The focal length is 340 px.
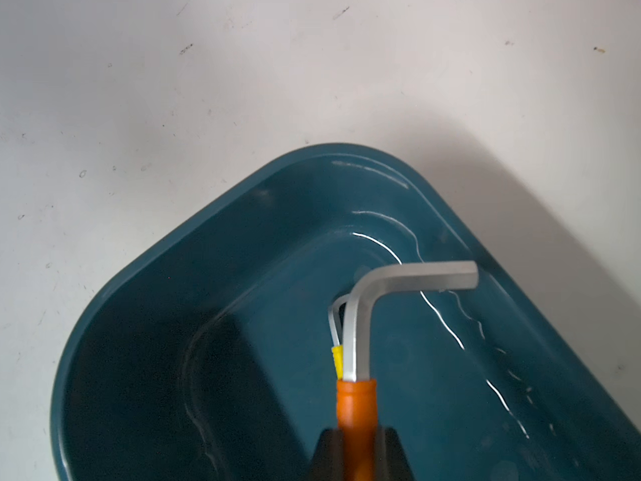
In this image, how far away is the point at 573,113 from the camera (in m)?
0.191

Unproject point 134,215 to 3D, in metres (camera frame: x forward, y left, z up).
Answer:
(0.232, 0.118, 0.015)

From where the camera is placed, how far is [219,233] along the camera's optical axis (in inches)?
5.98

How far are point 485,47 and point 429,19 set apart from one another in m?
0.043

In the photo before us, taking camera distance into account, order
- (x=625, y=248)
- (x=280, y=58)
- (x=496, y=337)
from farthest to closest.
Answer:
(x=280, y=58)
(x=625, y=248)
(x=496, y=337)

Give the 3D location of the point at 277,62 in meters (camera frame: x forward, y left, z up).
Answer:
(0.244, 0.028, 0.115)

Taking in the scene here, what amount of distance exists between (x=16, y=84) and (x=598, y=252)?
41.5 centimetres

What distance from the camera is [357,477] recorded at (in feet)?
0.251

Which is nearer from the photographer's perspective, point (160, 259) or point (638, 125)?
point (160, 259)

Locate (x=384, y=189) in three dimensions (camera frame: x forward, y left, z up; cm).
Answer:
(14.1, -2.8, 2.0)

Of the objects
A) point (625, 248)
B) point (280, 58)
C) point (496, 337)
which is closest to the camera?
point (496, 337)

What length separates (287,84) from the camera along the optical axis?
237 millimetres

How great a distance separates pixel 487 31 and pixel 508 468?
241 millimetres

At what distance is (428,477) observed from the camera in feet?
0.499

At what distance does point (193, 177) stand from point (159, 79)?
0.082m

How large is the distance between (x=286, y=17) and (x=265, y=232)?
0.559ft

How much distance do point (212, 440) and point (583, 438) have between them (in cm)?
16.9

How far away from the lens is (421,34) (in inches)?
8.94

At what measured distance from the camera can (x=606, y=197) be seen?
17.4cm

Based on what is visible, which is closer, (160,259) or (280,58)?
(160,259)

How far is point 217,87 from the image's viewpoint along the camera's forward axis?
24.8cm

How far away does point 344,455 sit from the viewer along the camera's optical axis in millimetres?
80
